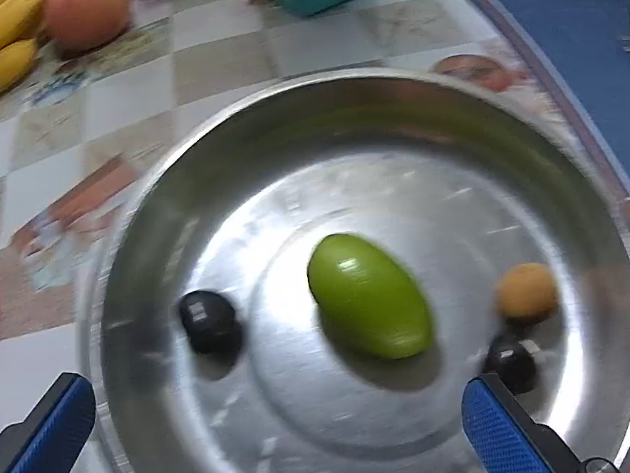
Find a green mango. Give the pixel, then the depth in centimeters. <368, 297>, 15.4 centimetres
